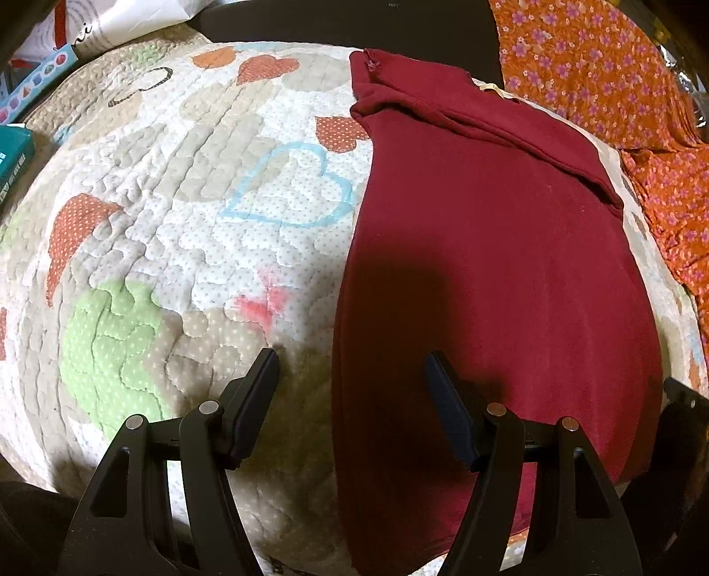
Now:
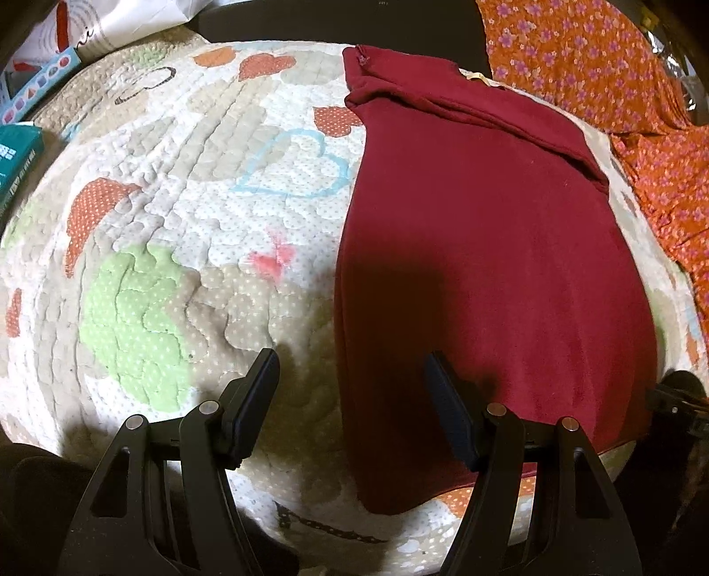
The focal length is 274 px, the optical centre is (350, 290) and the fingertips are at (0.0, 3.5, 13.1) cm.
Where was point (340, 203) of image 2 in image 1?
[341, 234]
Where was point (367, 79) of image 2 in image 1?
[376, 88]
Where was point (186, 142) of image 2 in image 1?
[175, 153]
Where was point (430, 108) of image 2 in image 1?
[443, 122]
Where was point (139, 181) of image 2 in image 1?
[121, 200]
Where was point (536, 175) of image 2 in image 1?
[553, 200]
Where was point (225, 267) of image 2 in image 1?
[210, 312]
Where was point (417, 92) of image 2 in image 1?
[429, 103]
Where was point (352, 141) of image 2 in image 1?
[358, 158]
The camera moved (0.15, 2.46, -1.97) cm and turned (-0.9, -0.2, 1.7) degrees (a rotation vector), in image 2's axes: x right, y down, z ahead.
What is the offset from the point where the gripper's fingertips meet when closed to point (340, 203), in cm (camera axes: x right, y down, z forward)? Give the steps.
Same point in image 1: (341, 234)
Lens distortion: too large to triangulate
Depth by eye ≈ 18.5 cm
Right of the camera ≈ -0.7 cm
Down from the camera ≈ -6.1 cm
From the fingertips = (right, down, depth) − fingertips = (-0.7, -6.1, 18.5) − (0.0, 3.5, 13.1) = (-0.7, -9.6, 5.4) cm
Is that point where the fingertips would close? no
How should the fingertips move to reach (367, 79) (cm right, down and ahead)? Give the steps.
Same point in image 1: (376, 88)
Lens distortion: too large to triangulate
Depth by eye ≈ 22.0 cm
Right of the camera ≈ 1.8 cm
Down from the camera ≈ -21.6 cm
From the fingertips = (right, down, depth) − fingertips = (1.8, -21.6, 22.0) − (0.0, 3.5, 13.1) = (1.8, -25.1, 8.9) cm
Is that point where the fingertips would close? no
